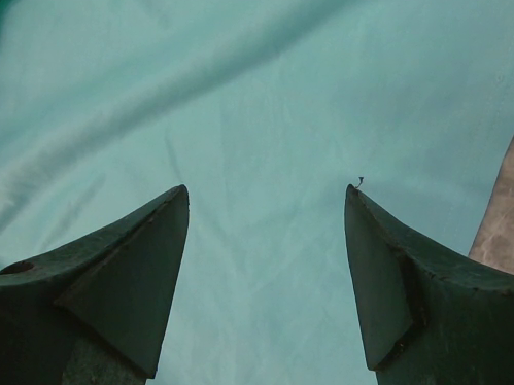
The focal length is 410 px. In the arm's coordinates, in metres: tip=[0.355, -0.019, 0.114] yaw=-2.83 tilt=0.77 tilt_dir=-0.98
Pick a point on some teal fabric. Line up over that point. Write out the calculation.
Teal fabric: at (261, 56)
Where the gripper would land: (315, 154)
Offset right in the picture: about -0.033 m
Offset up in the picture: about 0.059 m
Picture right, in the arm's axes = (cos(yaw), sin(yaw)) = (cos(-2.83), sin(-2.83)) = (-0.952, -0.307)
Picture up, in the arm's axes = (-sin(yaw), cos(yaw)) = (0.307, -0.952)
Move = offset right * picture right + offset up * picture up = -0.033 * (-0.952, -0.307) + 0.059 * (0.307, -0.952) = (0.050, -0.046) m
New position = tip + move = (0.355, -0.019) + (0.050, -0.046) = (0.405, -0.065) m
Length of the move = sqrt(0.050^2 + (-0.046)^2) = 0.068 m
Lined up before moving (within 0.02 m)? 0.068 >= 0.02, so no
